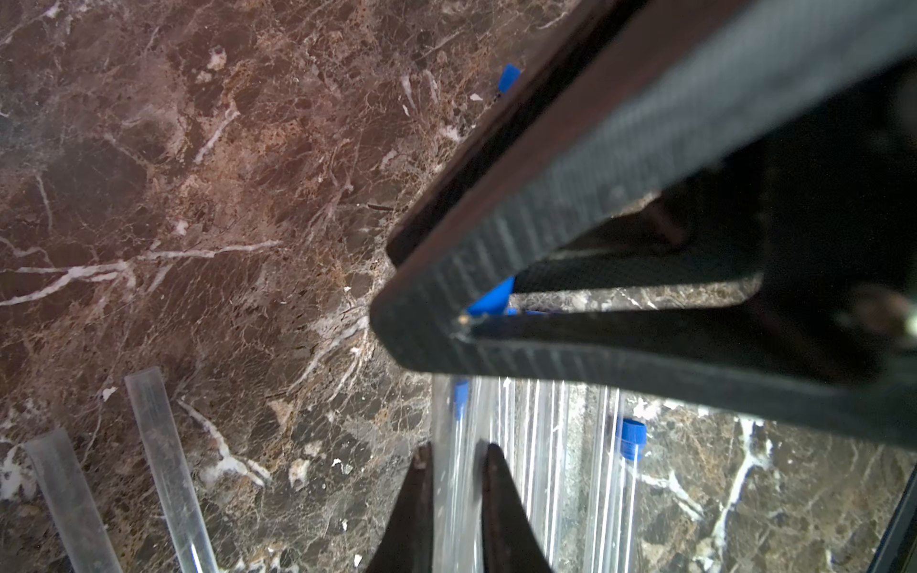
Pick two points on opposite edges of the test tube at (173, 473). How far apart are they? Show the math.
True size ≈ 2.1 cm
Opposite edges: (153, 479), (188, 469)
Size in the image = √((188 - 153)² + (479 - 469)²) = 36 px
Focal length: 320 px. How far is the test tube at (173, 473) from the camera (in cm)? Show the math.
Depth = focal length · true size / size in the image = 320 · 2.1 / 36 = 18.7 cm
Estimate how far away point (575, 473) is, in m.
0.203
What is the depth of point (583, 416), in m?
0.207
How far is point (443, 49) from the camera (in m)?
0.229
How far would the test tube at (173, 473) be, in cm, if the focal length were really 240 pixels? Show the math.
Depth = focal length · true size / size in the image = 240 · 2.1 / 36 = 14.0 cm
